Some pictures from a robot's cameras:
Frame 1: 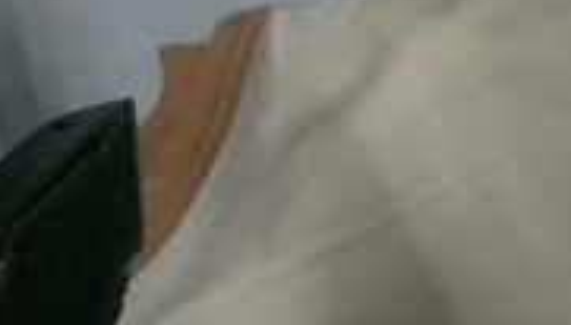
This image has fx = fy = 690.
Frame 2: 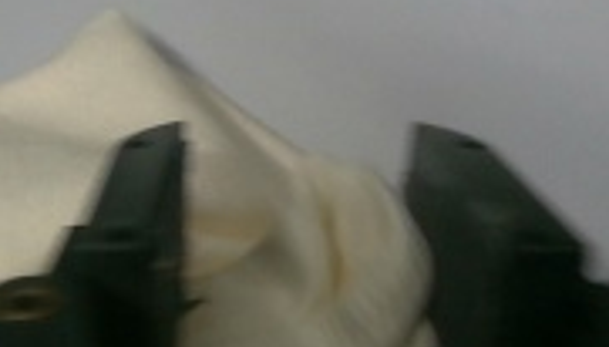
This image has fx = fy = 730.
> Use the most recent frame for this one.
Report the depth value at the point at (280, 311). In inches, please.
3.8 in
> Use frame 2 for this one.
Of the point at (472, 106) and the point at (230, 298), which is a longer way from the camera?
the point at (472, 106)
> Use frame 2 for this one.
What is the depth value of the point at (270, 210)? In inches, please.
4.2 in
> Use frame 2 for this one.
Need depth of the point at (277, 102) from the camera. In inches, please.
6.3 in
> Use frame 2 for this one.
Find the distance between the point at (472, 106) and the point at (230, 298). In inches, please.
3.1 in
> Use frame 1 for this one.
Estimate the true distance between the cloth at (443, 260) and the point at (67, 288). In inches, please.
3.6 in
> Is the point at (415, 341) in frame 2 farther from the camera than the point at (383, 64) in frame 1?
no
